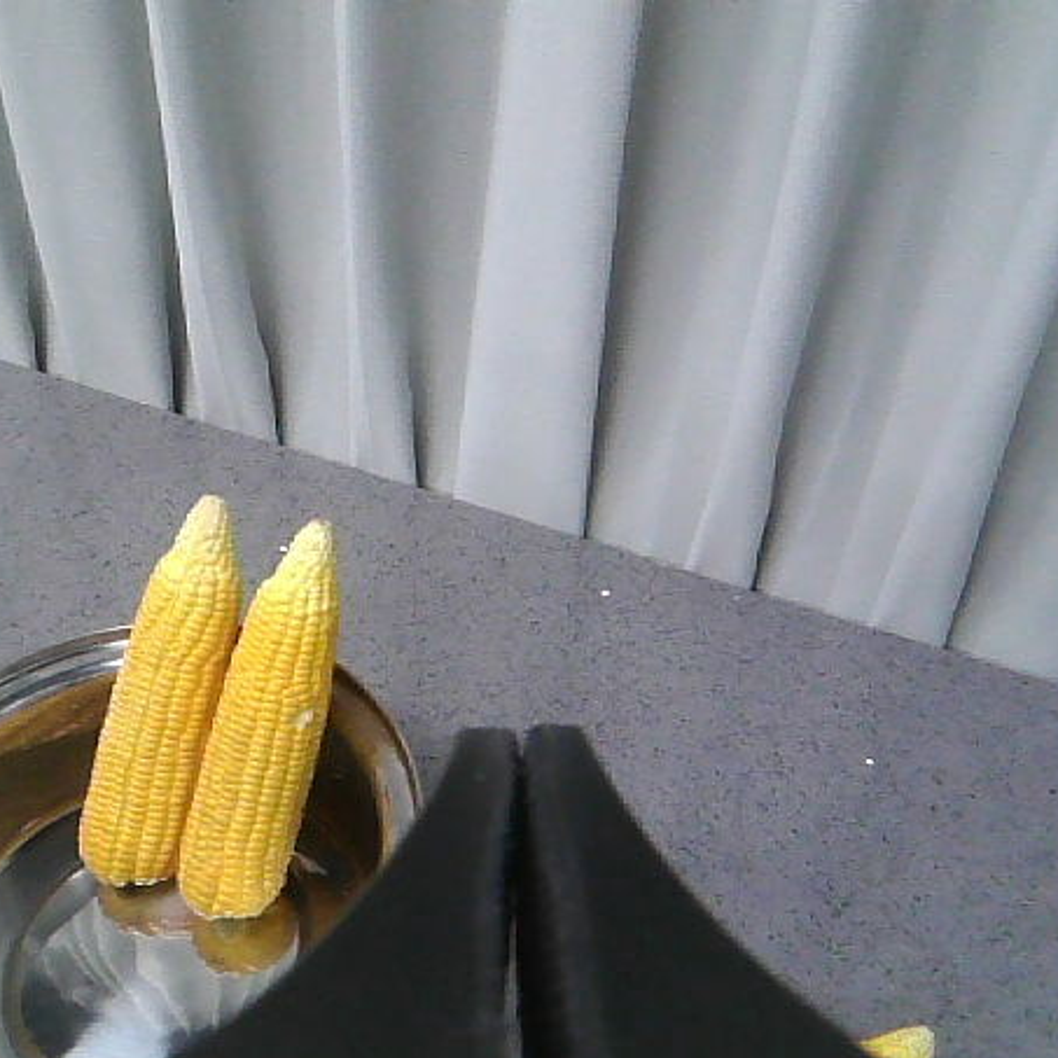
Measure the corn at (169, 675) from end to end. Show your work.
True size ≈ 17.4 cm
Edge pixels: (116, 883), (216, 498)
Size in the image = sqrt((216 - 116)^2 + (883 - 498)^2) = 398 px
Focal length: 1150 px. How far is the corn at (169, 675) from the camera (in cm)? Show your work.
Depth = focal length * true size / size in the image = 1150 * 17.4 / 398 = 50.3 cm
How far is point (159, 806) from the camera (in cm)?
50.4
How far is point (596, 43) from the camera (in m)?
0.598
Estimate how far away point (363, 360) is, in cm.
78.6
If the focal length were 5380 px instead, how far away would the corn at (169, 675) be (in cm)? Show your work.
Depth = focal length * true size / size in the image = 5380 * 17.4 / 398 = 235.2 cm
